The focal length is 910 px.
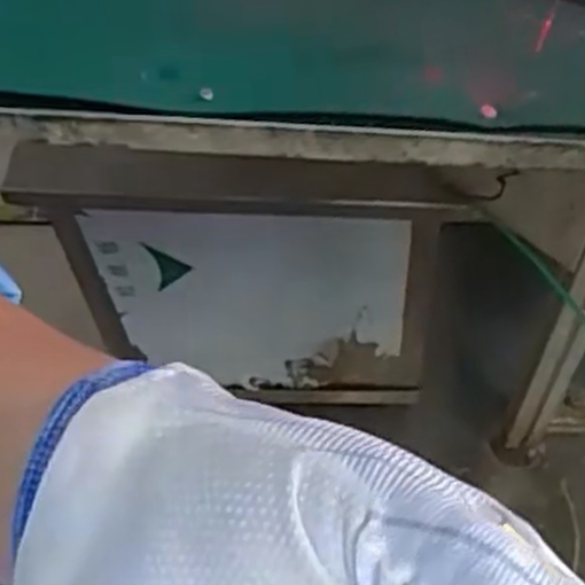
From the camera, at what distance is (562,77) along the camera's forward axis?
416mm

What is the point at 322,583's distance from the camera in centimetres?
16.5

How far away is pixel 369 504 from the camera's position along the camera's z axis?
6.32 inches

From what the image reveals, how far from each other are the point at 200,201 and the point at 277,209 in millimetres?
64

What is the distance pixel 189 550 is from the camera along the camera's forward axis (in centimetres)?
18.0

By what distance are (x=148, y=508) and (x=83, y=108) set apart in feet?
0.854

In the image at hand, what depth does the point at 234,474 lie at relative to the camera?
0.586ft

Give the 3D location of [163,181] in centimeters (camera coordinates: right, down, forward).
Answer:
(-10.3, -8.9, 75.0)

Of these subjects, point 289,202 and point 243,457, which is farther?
point 289,202

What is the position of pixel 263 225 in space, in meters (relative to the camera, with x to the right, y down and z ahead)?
(-0.025, -0.058, 0.800)

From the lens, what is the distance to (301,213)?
784 millimetres

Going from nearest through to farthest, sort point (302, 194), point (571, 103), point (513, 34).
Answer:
point (571, 103) → point (513, 34) → point (302, 194)

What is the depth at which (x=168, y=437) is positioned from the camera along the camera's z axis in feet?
0.622

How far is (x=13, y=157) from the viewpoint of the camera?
751 millimetres

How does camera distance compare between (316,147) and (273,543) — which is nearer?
(273,543)

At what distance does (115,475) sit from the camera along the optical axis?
0.632 feet

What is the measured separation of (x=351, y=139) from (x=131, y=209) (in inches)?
16.12

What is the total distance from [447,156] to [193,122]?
116 mm

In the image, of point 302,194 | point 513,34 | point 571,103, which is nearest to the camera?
point 571,103

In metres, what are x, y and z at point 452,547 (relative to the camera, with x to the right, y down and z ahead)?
(0.027, 0.043, 0.152)

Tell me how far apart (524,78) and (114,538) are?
1.014ft

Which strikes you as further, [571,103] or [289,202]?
[289,202]

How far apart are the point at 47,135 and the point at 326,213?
1.272 ft
